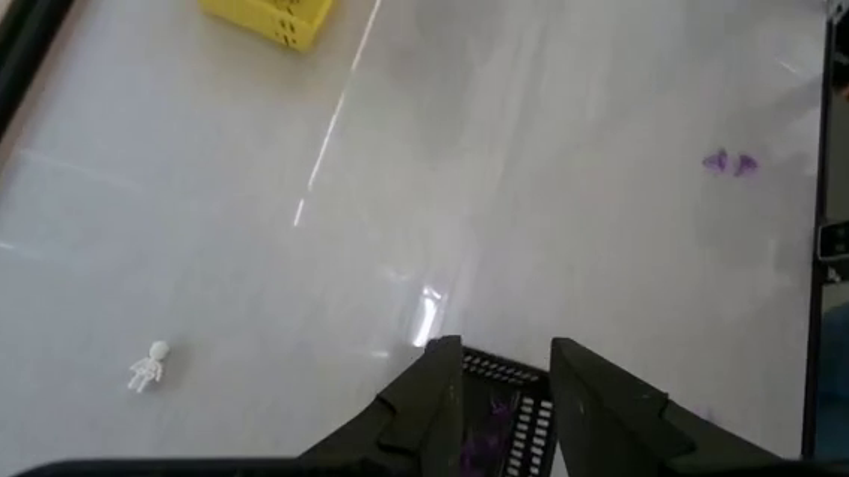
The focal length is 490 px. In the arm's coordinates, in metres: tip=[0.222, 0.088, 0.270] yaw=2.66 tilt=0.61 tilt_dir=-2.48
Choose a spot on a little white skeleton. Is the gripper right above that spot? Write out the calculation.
Little white skeleton: pixel (150, 367)
Spot straight below the gripper: (380, 369)
Error right in the image ~ -0.155 m
Error up in the image ~ 0.001 m
Image right, in the arm's axes = (cos(yaw), sin(yaw)) = (cos(2.66), sin(2.66)) = (-0.886, 0.463)
Image up, in the arm's axes = (-sin(yaw), cos(yaw)) = (-0.463, -0.886)
Move = error right * image right + error up * image up = -0.155 * (-0.886, 0.463) + 0.001 * (-0.463, -0.886) = (0.137, -0.073) m
Target = tip + move = (0.222, 0.088) + (0.137, -0.073) = (0.359, 0.015) m
Distance to move = sqrt(0.137**2 + (-0.073)**2) = 0.155 m
Lined up (within 0.02 m)? 0.155 >= 0.02, so no
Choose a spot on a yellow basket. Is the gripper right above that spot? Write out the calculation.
Yellow basket: pixel (286, 21)
Spot straight below the gripper: (380, 369)
Error right in the image ~ -0.081 m
Error up in the image ~ 0.249 m
Image right, in the arm's axes = (cos(yaw), sin(yaw)) = (cos(2.66), sin(2.66)) = (-0.886, 0.463)
Image up, in the arm's axes = (-sin(yaw), cos(yaw)) = (-0.463, -0.886)
Move = error right * image right + error up * image up = -0.081 * (-0.886, 0.463) + 0.249 * (-0.463, -0.886) = (-0.044, -0.258) m
Target = tip + move = (0.222, 0.088) + (-0.044, -0.258) = (0.178, -0.170) m
Distance to move = sqrt((-0.044)**2 + (-0.258)**2) = 0.262 m
Lined up (within 0.02 m)? 0.262 >= 0.02, so no
